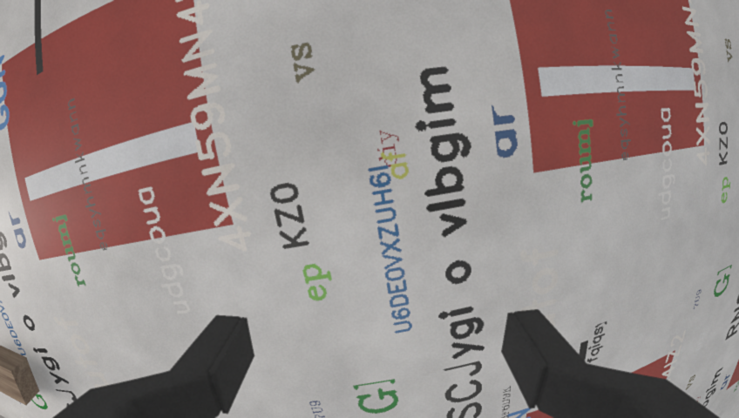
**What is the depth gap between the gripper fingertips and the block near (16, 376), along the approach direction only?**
Roughly 1.6 centimetres.

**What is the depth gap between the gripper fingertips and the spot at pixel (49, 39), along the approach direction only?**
Roughly 3.8 centimetres.

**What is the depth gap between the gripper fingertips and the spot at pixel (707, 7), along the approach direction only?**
Roughly 6.3 centimetres.

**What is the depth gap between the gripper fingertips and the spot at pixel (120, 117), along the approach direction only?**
Roughly 4.1 centimetres.

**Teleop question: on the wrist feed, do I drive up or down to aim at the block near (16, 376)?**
Down.

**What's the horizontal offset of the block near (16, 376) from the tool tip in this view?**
23.4 centimetres left.

